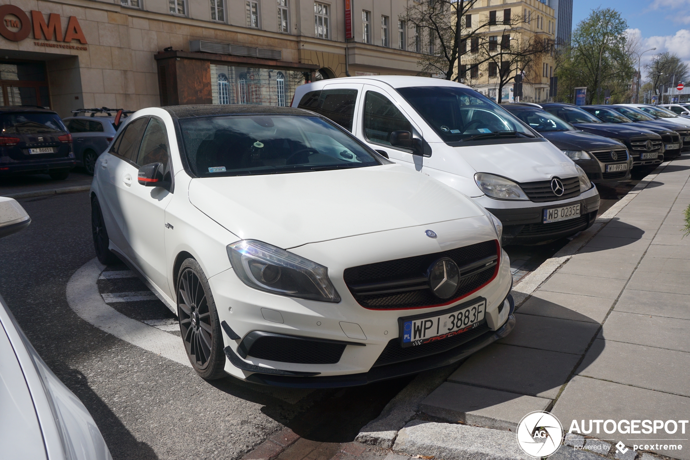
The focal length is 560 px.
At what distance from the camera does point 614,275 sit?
4.79 metres

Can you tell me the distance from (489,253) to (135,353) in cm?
229

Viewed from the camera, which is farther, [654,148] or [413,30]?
[413,30]

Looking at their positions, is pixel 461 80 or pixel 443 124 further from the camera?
pixel 461 80

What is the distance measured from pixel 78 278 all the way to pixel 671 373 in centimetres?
476

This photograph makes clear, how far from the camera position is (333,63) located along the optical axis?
30.4m

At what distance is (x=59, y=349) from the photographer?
12.0 ft

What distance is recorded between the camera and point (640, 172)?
12820 mm

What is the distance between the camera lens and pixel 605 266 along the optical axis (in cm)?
507

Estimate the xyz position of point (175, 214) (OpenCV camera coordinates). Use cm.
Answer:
(-101, -9, 335)

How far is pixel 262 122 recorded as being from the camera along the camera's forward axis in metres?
4.21

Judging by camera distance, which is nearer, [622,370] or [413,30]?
[622,370]

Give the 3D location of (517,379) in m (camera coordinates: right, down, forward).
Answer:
(0.93, 0.80, 3.01)

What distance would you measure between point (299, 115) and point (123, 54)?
18663 millimetres

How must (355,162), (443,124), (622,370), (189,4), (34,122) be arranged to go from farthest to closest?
1. (189,4)
2. (34,122)
3. (443,124)
4. (355,162)
5. (622,370)

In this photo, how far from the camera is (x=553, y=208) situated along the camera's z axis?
5.54 m

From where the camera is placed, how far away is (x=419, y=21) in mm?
30078

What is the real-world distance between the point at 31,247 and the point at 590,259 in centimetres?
594

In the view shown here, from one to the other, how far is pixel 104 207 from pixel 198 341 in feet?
8.19

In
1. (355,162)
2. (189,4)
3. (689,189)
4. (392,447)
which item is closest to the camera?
(392,447)

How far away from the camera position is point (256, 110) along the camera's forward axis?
442 cm

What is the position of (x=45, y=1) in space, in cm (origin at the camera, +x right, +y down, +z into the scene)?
(-967, -736, 1812)

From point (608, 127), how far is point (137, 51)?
16.9m
